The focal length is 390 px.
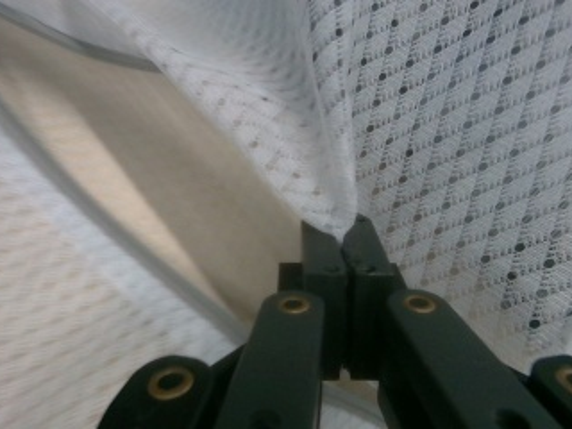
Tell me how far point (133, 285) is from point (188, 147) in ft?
0.187

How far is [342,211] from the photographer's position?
0.102 meters

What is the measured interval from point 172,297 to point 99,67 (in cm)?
10.1

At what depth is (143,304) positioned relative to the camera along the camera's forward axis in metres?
0.128

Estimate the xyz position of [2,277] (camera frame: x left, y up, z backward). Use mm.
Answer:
(89, -20, -124)

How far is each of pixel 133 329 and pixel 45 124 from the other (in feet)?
0.279

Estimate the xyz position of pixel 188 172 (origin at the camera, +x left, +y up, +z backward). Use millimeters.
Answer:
(37, 16, -150)

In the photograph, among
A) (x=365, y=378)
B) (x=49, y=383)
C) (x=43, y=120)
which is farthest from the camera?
(x=43, y=120)

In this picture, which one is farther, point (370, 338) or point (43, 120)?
point (43, 120)

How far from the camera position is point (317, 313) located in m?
0.068

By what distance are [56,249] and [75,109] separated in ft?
0.186

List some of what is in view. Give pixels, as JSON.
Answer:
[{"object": "fabric", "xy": [490, 161]}]

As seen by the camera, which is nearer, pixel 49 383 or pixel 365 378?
pixel 365 378

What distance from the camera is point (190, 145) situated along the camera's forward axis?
0.155 m

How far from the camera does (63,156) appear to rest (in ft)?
0.471

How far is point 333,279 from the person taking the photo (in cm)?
7.9

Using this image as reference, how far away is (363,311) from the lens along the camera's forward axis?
7.9 cm

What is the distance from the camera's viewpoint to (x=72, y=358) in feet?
0.390
